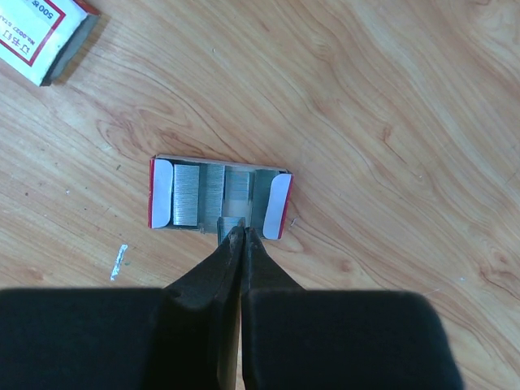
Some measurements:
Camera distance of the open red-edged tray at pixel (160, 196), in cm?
The camera is 16.0 cm from the open red-edged tray at pixel (160, 196).
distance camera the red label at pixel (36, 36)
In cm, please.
Roughly 12.6 cm.
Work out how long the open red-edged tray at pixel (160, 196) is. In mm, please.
70 mm or so.
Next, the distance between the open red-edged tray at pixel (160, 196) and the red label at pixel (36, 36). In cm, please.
roughly 8.3 cm
